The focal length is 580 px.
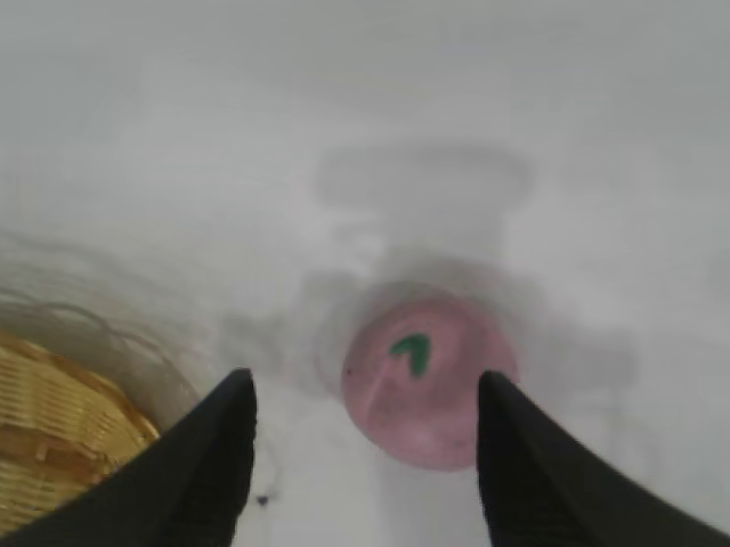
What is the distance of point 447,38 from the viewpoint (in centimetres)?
22.2

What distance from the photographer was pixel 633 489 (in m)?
0.080

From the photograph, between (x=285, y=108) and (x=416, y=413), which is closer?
(x=416, y=413)

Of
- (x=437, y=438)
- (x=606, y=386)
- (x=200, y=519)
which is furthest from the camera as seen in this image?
(x=606, y=386)

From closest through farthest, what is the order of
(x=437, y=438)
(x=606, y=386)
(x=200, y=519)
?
(x=200, y=519), (x=437, y=438), (x=606, y=386)

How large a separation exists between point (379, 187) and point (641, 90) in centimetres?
10.1

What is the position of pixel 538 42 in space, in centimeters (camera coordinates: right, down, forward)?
(6.3, -8.1, 21.8)

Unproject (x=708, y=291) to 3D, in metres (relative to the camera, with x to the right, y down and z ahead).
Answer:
(0.123, 0.011, 0.213)

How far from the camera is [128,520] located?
0.070 meters

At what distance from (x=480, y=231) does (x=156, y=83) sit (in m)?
0.141

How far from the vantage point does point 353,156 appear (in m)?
0.227

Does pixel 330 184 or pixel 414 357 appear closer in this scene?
pixel 414 357

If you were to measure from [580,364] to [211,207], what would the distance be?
0.154 meters

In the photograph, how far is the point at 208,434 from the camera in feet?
0.302

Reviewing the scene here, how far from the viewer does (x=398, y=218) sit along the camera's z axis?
8.87 inches

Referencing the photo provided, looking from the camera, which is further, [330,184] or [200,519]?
[330,184]

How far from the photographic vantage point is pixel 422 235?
22.4 centimetres

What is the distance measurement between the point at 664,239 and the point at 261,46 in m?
0.168

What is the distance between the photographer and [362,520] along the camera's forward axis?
0.232m

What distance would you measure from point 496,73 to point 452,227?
2.35 inches

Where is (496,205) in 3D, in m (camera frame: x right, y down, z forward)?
(0.048, -0.021, 0.221)

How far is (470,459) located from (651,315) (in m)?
0.090

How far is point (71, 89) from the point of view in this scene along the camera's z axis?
0.240 m
